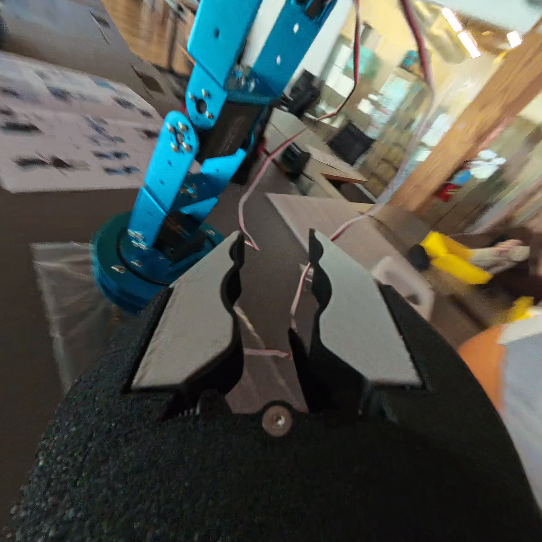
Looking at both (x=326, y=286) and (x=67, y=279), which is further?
(x=67, y=279)

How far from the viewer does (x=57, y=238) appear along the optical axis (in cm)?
28.7

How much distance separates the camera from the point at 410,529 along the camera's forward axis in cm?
4.0

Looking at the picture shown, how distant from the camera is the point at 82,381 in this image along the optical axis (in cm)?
6.7

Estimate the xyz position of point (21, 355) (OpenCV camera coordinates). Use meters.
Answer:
(-0.195, 0.065, 0.211)

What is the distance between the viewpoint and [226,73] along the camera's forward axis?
0.11 metres

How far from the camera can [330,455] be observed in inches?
1.89

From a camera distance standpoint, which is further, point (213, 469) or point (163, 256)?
point (163, 256)

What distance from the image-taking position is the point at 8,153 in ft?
1.10

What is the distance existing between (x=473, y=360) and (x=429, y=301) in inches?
5.77

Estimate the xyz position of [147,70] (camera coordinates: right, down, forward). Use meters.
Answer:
(-0.838, -1.368, 1.696)

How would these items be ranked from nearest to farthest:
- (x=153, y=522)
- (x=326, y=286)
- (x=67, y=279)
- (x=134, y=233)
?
(x=153, y=522) → (x=326, y=286) → (x=134, y=233) → (x=67, y=279)

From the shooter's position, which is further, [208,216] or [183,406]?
[208,216]

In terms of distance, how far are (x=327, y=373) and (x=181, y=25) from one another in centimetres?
537.3

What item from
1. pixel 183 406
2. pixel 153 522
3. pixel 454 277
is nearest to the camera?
pixel 153 522

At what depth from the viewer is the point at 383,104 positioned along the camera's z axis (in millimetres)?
3916

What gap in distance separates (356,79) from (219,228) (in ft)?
1.17

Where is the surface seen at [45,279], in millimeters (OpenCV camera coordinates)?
(-216, 7, 254)

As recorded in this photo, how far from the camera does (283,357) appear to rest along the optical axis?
0.988 feet

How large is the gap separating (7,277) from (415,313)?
33.0cm

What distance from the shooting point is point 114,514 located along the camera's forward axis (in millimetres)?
43

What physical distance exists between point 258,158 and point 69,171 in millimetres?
420

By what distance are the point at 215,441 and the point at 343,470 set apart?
0.079ft
